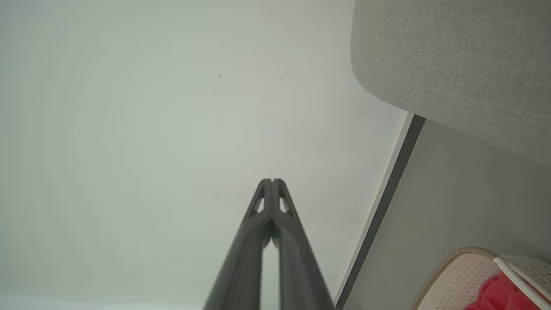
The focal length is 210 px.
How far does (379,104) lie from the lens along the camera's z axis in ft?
1.928

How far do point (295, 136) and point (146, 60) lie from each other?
425 mm

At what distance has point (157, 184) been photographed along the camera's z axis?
2.140 feet

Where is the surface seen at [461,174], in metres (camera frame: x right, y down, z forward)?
(0.459, 0.009, 0.497)

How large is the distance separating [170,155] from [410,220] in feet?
2.525

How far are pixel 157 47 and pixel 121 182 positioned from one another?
1.368 ft

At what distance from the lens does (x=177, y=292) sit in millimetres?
912

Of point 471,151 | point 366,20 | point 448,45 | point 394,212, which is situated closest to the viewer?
point 448,45

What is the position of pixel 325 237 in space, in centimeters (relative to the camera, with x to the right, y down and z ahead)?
(19.7, 26.5, 81.9)

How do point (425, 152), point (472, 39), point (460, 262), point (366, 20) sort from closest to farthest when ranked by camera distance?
point (472, 39)
point (366, 20)
point (460, 262)
point (425, 152)

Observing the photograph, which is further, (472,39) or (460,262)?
(460,262)

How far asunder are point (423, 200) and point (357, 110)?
1.097ft

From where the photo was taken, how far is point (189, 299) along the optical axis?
36.90 inches

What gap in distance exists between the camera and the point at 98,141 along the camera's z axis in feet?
1.871

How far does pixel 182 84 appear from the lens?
527mm

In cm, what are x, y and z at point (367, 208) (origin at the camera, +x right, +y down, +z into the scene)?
(34.0, 13.9, 76.3)

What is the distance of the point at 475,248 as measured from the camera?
0.317 metres

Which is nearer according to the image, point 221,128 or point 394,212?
point 221,128

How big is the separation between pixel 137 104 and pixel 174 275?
69.2cm

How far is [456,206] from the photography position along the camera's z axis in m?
0.506

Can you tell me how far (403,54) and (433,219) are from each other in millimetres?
525

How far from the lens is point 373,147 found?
25.65 inches

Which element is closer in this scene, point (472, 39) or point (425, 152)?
point (472, 39)
